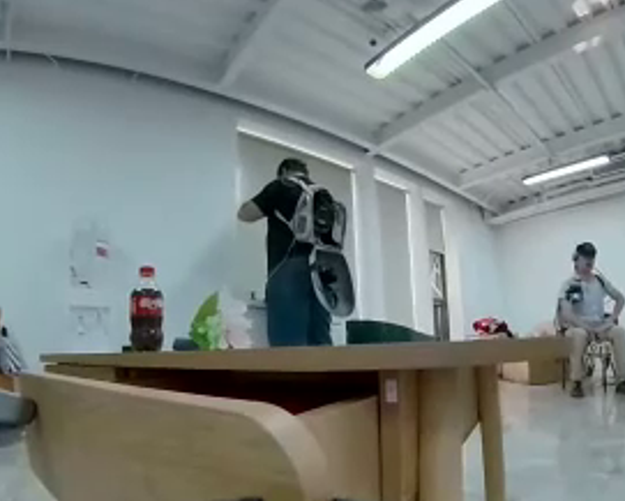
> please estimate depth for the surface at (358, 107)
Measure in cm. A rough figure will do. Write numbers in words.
three hundred seventy-five centimetres
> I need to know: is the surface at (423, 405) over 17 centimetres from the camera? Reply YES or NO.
YES
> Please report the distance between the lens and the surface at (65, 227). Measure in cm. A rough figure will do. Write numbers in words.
two hundred eighteen centimetres
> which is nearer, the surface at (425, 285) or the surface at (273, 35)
the surface at (273, 35)
